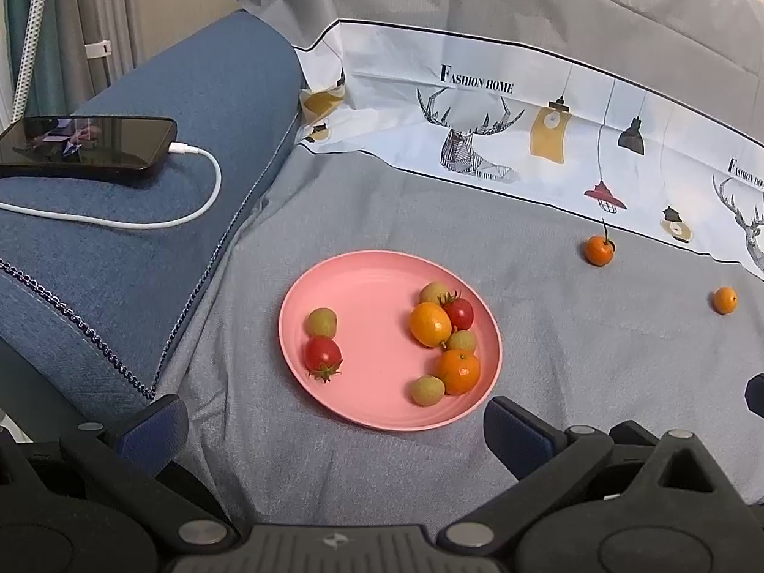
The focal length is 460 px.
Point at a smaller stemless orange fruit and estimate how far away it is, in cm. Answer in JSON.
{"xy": [458, 368], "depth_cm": 36.3}
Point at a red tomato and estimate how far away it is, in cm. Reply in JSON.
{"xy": [321, 354], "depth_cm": 36.6}
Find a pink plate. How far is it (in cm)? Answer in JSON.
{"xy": [373, 291], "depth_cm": 44.3}
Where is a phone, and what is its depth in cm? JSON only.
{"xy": [124, 150], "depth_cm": 30.2}
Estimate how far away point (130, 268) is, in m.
0.28
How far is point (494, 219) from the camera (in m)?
0.56
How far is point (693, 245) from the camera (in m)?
0.56
